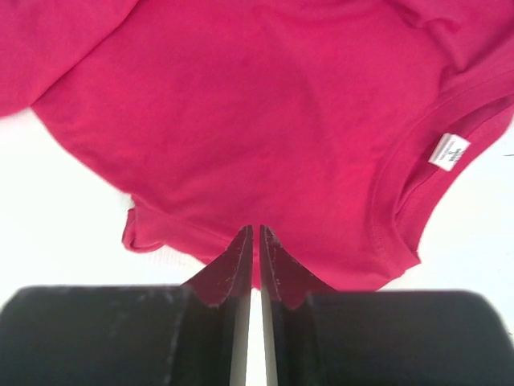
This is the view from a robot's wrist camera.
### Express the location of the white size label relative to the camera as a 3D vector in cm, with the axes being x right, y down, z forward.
(14.6, -3.9, 23.3)

